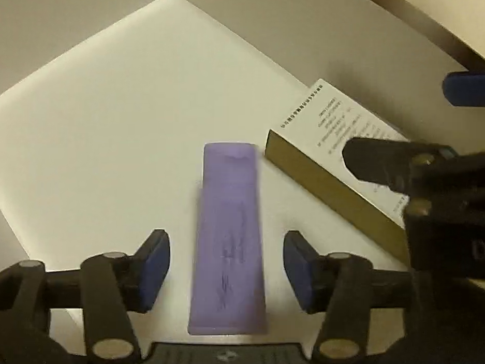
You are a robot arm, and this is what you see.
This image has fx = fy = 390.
The purple tube has a width of 1.5 in.
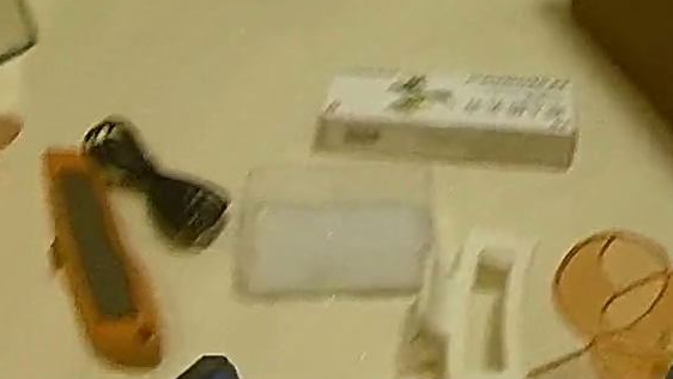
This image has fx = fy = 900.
The flat white carton has a width of 1.7 in.
